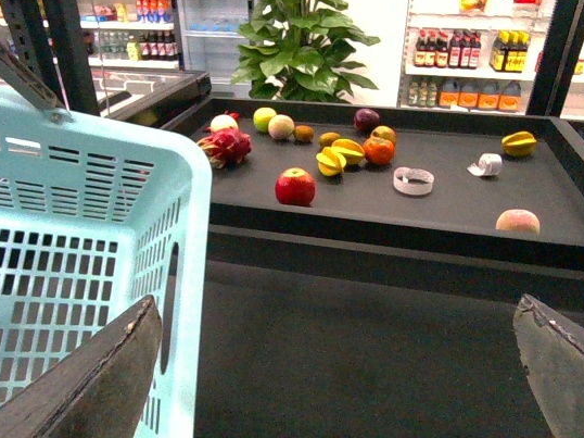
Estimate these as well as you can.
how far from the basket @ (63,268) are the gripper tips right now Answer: It measures 44.0 cm.
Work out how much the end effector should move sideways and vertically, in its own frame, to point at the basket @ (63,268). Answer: Shift 25.3 cm to the left and 21.6 cm down.
